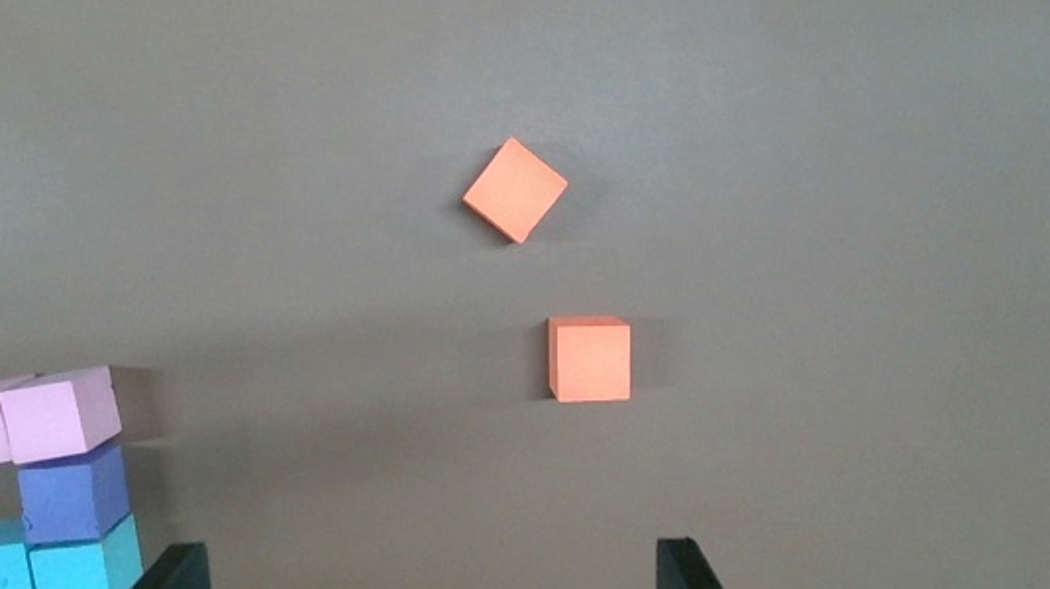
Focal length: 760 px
<question>If a scanner bar swept this photo starting at its right side, which would it pass over sooner, the orange cube at column 517, row 185 or the pale pink block at column 59, row 415?</question>
<answer>the orange cube</answer>
<question>If the image were displayed upside down on a monitor, which of the small matte purple foam cube at column 77, row 499 or the orange cube at column 517, row 185 would a viewer see further down the screen?</question>
<answer>the orange cube</answer>
<question>Sweeping your eyes across this photo in one direction, from which side, right or left, should you start so that the pale pink block at column 59, row 415 is seen before the orange cube at column 517, row 185?</question>
<answer>left</answer>
<question>If you read the photo like a line of Hebrew text, does the small matte purple foam cube at column 77, row 499 come after or before the middle?</question>
<answer>after</answer>
